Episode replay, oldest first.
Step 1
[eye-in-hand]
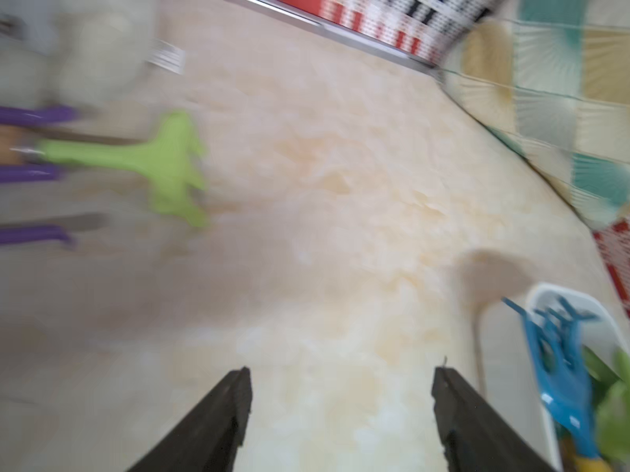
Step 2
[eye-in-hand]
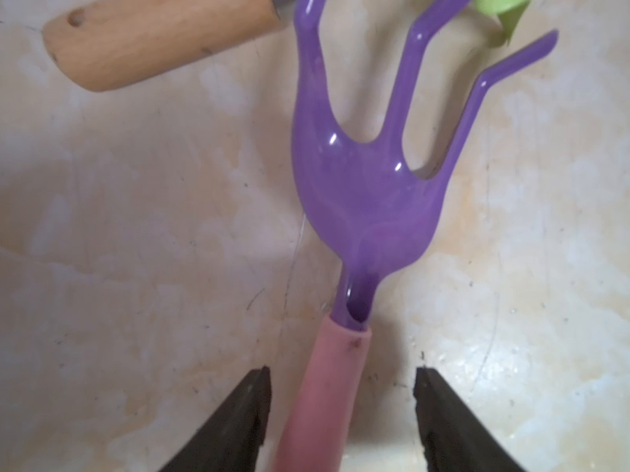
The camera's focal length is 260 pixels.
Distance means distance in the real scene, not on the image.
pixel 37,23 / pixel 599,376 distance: 27.4 cm
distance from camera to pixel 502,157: 10.6 cm
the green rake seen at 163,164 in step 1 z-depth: 18.2 cm
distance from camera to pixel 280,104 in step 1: 27.6 cm
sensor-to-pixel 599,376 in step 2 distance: 10.0 cm
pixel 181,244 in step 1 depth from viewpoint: 20.2 cm
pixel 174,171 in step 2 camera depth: 11.7 cm
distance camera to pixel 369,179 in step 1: 28.7 cm
